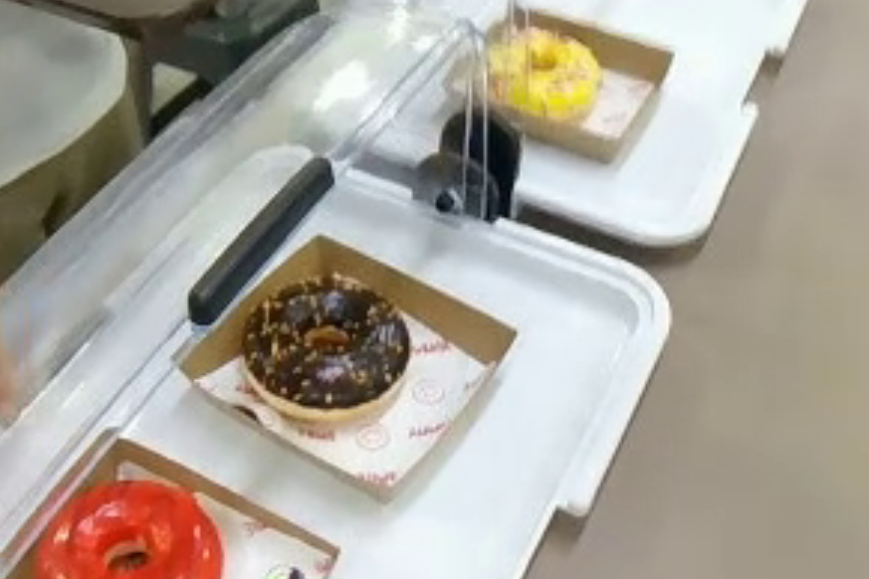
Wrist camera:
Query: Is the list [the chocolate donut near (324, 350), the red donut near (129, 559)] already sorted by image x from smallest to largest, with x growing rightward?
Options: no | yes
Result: no
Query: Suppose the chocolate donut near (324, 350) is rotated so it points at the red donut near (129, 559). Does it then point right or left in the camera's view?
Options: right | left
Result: left
